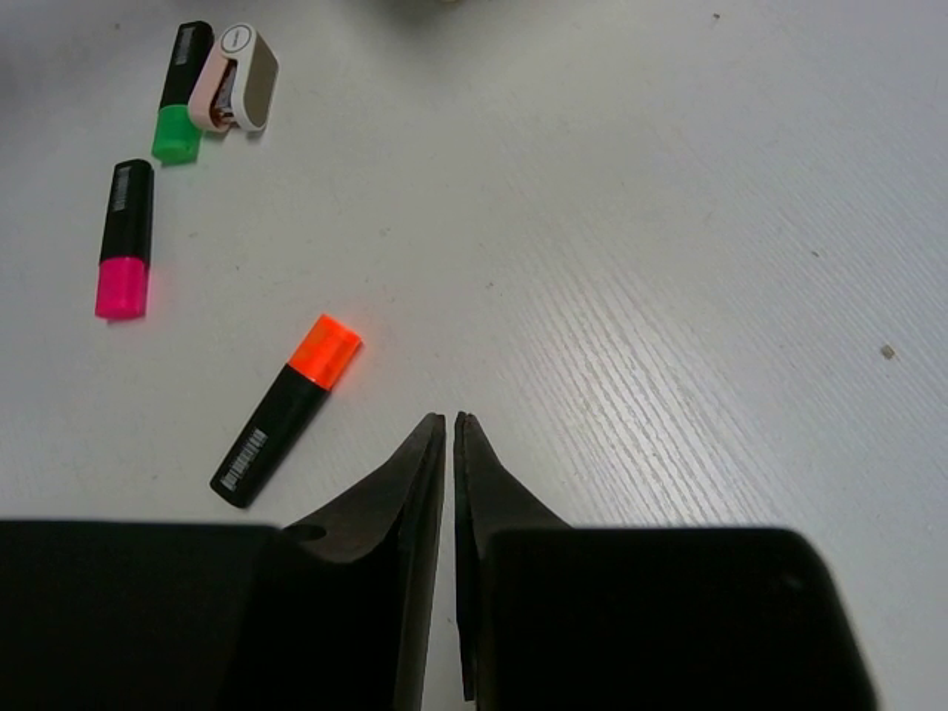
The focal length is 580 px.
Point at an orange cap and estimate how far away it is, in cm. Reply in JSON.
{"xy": [328, 348], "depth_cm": 29.7}
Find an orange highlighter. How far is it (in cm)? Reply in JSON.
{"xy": [298, 393], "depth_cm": 29.3}
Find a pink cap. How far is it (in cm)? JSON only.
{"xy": [123, 274], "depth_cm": 33.4}
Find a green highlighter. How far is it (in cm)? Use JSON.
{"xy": [175, 144], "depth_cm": 35.5}
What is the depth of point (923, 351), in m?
0.258
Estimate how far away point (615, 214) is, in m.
0.304
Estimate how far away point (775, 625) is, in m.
0.031
